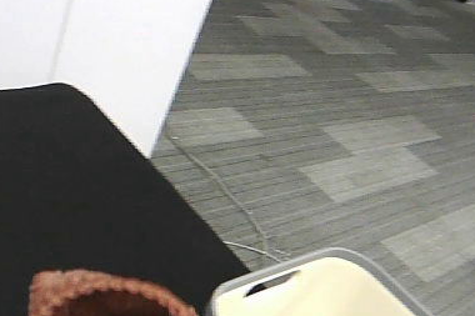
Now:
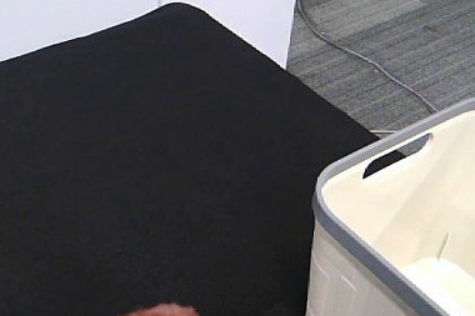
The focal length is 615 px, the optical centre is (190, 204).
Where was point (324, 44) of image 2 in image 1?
[174, 147]
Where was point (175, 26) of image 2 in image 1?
[64, 107]
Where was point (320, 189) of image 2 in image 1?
[215, 299]
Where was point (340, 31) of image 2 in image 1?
[190, 140]
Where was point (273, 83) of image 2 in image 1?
[150, 184]
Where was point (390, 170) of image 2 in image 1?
[262, 295]
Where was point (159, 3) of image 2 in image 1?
[50, 80]
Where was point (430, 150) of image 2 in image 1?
[294, 284]
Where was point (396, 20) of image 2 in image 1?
[238, 143]
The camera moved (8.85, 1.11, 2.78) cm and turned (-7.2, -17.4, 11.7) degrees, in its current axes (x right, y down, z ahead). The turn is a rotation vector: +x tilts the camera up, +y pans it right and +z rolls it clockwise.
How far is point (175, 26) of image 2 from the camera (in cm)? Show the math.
Match in image 1: (64, 107)
Lens distortion: small
Without the rotation = (64, 107) rotated by (7.2, 17.4, -11.7) degrees = (226, 38)
Parallax in x = 226 - 175 = 51 px
Pixels from centre = 226 - 190 = 36 px
Depth = (focal length * move right - pixels from centre * move ahead) / parallax = (615 * 8.85 - 36 * 2.78) / 51 = (5442.75 - 100.08) / 51 = 5342.67 / 51 = 104.8 cm
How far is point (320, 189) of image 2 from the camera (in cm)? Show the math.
Match in image 1: (215, 299)
Lens distortion: small
Without the rotation = (215, 299) rotated by (7.2, 17.4, -11.7) degrees = (420, 197)
Parallax in x = 420 - 320 = 100 px
Pixels from centre = 420 - 190 = 230 px
Depth = (focal length * move right - pixels from centre * move ahead) / parallax = (615 * 8.85 - 230 * 2.78) / 100 = (5442.75 - 639.4) / 100 = 4803.35 / 100 = 48.0 cm
